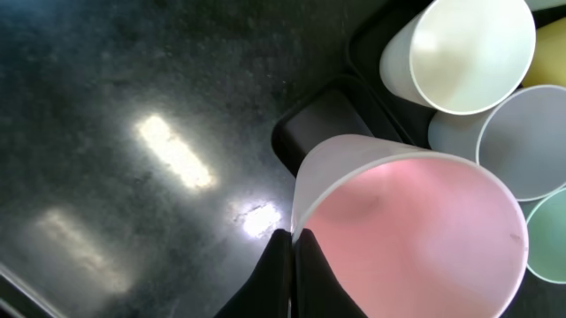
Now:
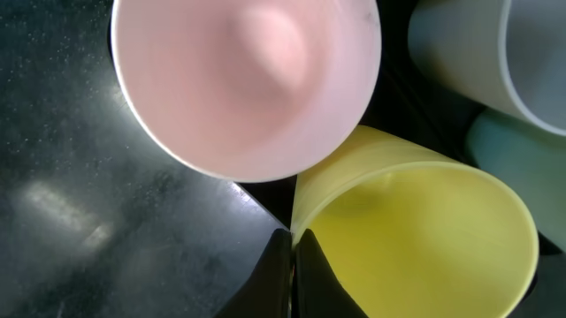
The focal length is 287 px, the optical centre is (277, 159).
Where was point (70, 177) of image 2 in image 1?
[206, 210]
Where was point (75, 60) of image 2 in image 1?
[224, 140]
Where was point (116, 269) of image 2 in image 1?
[223, 276]
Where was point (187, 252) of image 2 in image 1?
hidden
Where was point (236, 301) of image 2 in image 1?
on the gripper
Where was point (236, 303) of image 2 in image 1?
on the gripper
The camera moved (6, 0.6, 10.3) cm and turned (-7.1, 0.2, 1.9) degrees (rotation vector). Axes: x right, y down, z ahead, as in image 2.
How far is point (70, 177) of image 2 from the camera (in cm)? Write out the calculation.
In image 1: (206, 210)
Lens distortion: small
Corrected for the turn = (206, 210) rotated by (7.1, -0.2, -1.9) degrees = (207, 176)
Shift in x = 207 - 70 = 137 px
Pixels from centre = 207 - 277 = -70 px
Depth = (focal length * move right - pixels from centre * move ahead) / shift = (287 * 6 - (-70) * 10.3) / 137 = (1722 - (-721)) / 137 = 2443 / 137 = 17.8 cm
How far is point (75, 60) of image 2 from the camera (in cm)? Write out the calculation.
In image 1: (224, 140)
Lens distortion: small
Corrected for the turn = (224, 140) rotated by (7.1, -0.2, -1.9) degrees = (221, 106)
Shift in x = 221 - 75 = 146 px
Pixels from centre = 221 - 277 = -56 px
Depth = (focal length * move right - pixels from centre * move ahead) / shift = (287 * 6 - (-56) * 10.3) / 146 = (1722 - (-576.8)) / 146 = 2298.8 / 146 = 15.7 cm
